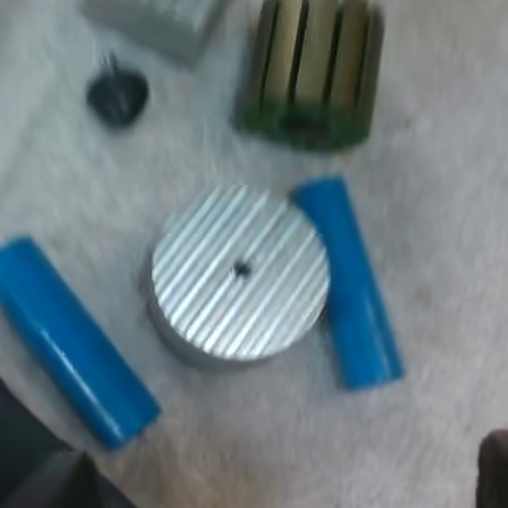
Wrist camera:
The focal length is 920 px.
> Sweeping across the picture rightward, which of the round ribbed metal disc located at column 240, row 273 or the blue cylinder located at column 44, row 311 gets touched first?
the blue cylinder
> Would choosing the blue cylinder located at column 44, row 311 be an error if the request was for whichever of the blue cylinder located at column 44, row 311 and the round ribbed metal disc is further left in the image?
no
